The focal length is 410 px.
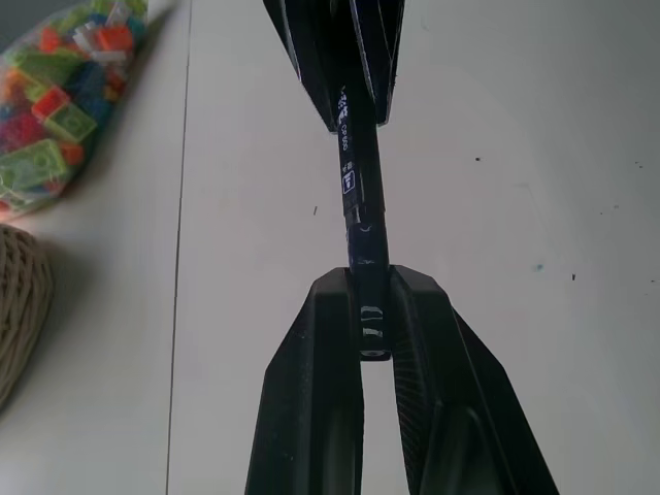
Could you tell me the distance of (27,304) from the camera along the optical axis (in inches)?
11.58

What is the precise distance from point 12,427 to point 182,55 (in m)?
0.335

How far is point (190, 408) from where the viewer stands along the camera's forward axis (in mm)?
213

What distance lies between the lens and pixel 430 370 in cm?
6.4

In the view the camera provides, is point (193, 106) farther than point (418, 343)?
Yes

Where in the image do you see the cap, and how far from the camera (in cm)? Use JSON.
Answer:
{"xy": [370, 330], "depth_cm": 9.1}

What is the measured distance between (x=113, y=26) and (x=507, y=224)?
43.1 cm

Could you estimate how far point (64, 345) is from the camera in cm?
28.7

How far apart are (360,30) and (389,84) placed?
0.015m

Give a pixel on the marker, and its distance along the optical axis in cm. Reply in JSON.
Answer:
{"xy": [356, 197], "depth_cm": 10.0}

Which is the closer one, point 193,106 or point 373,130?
point 373,130

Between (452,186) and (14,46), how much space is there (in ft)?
1.425

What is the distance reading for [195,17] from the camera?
39.9cm

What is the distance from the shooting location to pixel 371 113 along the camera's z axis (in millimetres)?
105

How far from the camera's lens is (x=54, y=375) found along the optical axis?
28.0 centimetres

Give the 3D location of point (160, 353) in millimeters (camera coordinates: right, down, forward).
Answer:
(-101, 61, 240)

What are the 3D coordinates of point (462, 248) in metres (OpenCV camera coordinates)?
(0.056, -0.001, 0.174)

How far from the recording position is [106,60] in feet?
1.289

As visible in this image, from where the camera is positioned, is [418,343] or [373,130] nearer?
[418,343]
